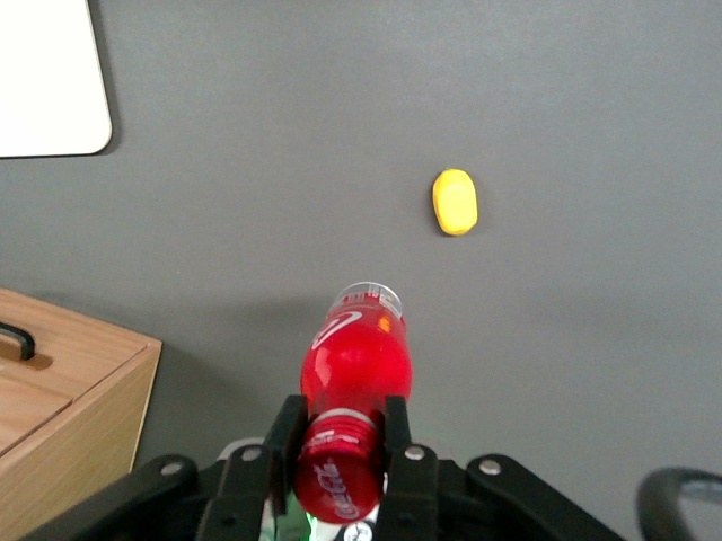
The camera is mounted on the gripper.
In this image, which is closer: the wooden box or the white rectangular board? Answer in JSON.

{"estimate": "wooden box"}

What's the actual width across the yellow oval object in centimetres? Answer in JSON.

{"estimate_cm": 5}

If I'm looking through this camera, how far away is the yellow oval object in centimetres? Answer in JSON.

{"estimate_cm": 52}

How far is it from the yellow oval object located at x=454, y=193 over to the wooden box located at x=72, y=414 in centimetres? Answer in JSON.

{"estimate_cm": 48}

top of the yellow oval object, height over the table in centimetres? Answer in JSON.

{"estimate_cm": 4}

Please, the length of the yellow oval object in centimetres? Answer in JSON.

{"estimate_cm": 8}

